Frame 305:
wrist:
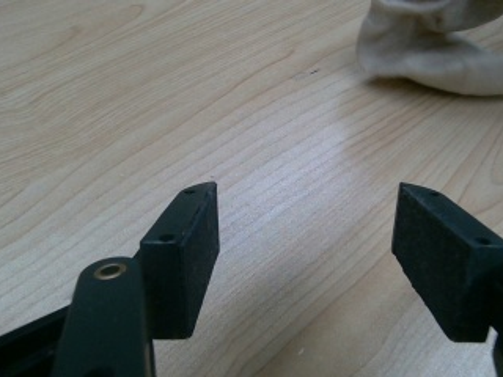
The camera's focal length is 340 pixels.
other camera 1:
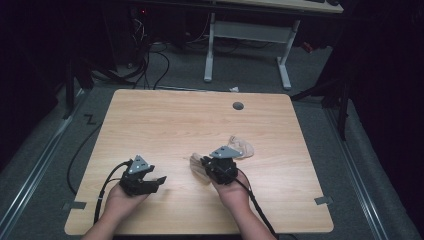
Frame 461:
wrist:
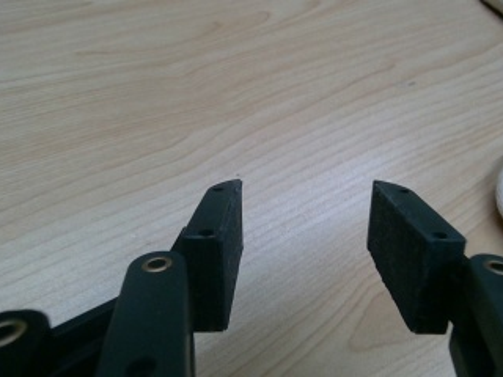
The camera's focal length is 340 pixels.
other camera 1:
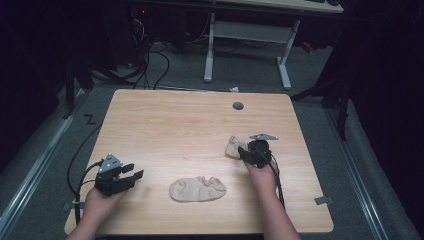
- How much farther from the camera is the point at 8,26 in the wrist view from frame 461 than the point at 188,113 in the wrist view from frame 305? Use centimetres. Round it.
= 6
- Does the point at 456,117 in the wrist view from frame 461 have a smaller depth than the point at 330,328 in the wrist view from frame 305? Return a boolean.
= False
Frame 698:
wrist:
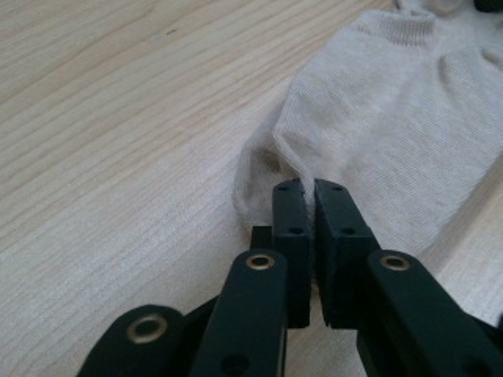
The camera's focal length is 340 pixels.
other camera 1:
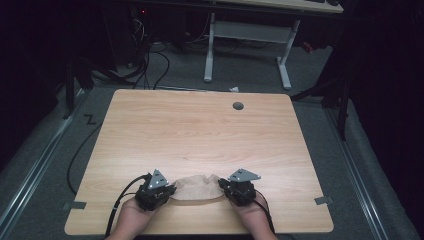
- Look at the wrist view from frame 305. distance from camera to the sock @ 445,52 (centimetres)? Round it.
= 18
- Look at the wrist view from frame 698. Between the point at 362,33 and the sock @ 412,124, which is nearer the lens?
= sock @ 412,124
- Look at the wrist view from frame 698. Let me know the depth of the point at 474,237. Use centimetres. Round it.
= 13
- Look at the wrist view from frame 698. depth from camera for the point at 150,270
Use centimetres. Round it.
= 13
